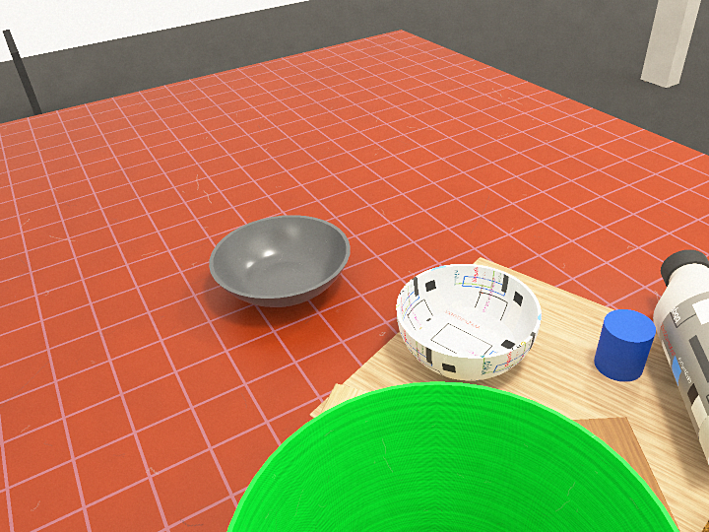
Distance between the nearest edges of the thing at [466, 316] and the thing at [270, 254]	53 millimetres
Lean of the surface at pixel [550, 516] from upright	11 deg
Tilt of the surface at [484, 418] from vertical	7 deg
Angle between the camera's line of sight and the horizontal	37 deg
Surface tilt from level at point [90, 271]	0 deg
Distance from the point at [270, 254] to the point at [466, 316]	170 millimetres
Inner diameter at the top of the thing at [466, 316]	87 millimetres
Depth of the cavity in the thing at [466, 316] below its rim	31 millimetres
